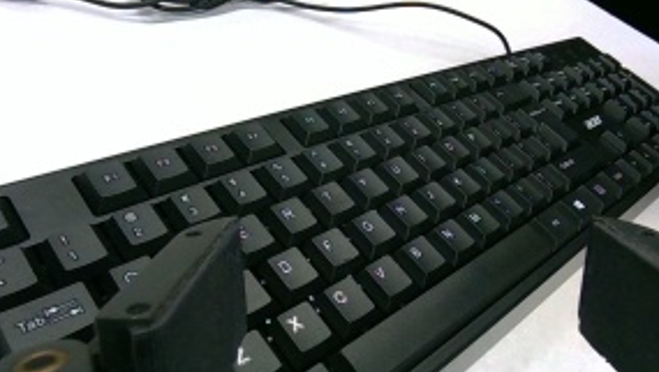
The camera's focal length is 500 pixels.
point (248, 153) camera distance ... 20 centimeters
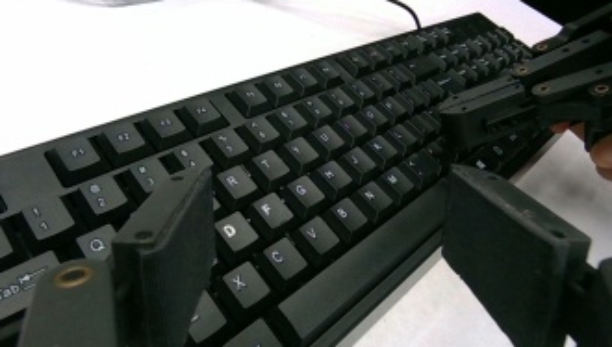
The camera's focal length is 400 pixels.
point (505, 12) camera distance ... 46 centimeters
